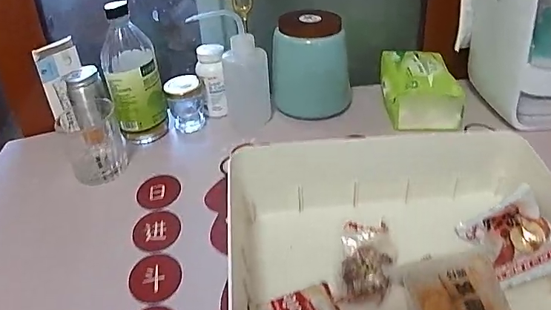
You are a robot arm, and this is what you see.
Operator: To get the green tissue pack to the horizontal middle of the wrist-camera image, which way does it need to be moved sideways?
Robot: left
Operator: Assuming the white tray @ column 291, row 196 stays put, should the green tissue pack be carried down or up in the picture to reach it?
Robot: down
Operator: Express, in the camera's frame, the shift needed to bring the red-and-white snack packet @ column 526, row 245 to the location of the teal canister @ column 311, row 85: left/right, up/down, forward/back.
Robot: left by 18.0 centimetres, then up by 20.6 centimetres, then forward by 22.5 centimetres
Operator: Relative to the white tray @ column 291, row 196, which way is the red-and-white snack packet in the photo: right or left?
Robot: right
